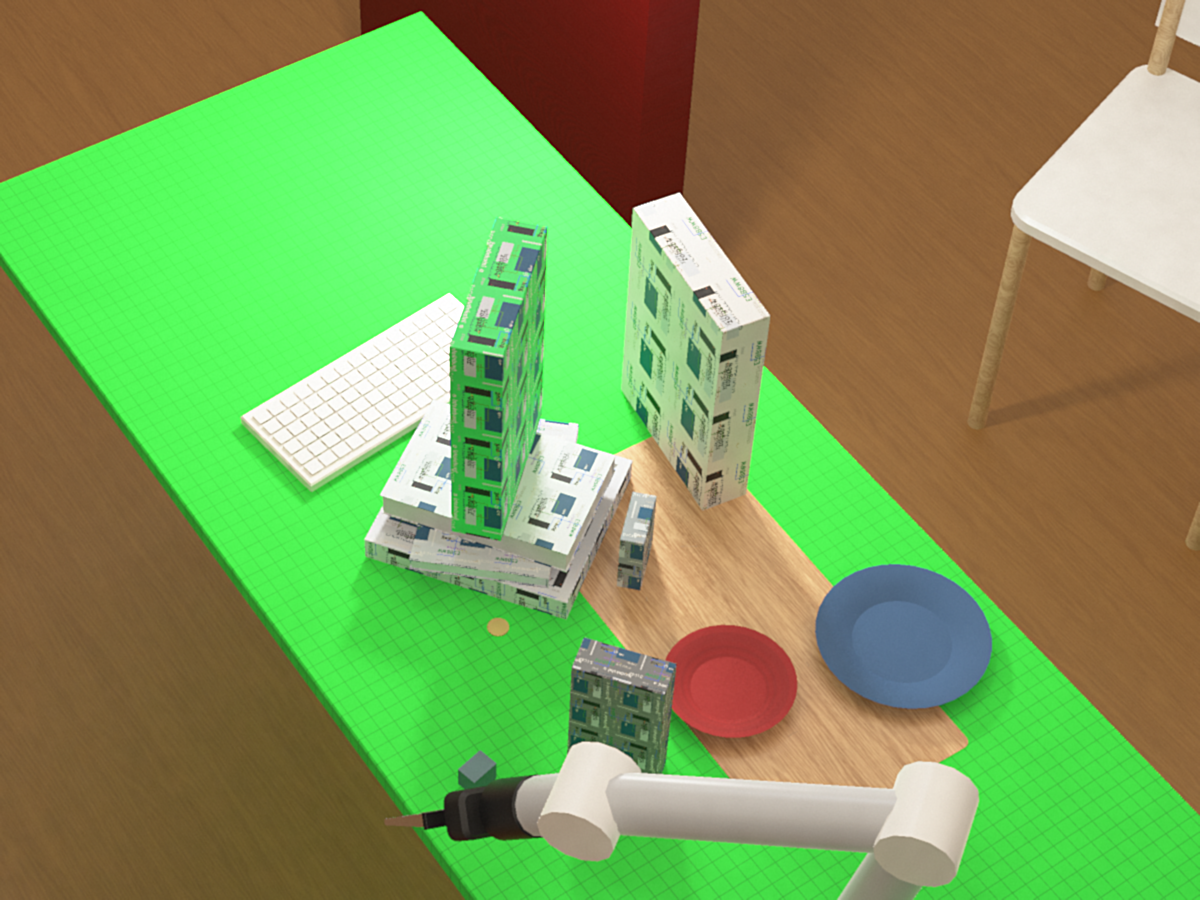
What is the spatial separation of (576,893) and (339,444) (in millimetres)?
609

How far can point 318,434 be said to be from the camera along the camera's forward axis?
2676mm

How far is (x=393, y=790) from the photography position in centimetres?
240.8

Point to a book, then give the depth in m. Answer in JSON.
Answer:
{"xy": [539, 503], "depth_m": 2.546}

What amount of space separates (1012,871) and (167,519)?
5.258 feet

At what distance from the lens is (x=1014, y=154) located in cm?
412.4

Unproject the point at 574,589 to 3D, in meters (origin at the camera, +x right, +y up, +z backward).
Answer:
(-0.027, -0.147, -2.541)

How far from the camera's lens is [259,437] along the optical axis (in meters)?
2.681

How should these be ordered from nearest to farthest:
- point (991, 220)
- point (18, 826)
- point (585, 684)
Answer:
1. point (585, 684)
2. point (18, 826)
3. point (991, 220)

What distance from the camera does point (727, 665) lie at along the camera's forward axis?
2.511 meters

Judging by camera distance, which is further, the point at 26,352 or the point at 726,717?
the point at 26,352

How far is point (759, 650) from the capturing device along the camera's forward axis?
2515 mm

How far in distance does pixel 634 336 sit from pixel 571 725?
1.628 ft

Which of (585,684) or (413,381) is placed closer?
(585,684)

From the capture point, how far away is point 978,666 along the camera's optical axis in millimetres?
2509

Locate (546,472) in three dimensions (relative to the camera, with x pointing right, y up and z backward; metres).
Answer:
(-0.057, -0.024, -2.574)

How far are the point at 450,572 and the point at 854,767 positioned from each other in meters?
0.469

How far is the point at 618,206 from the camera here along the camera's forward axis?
3.558 meters
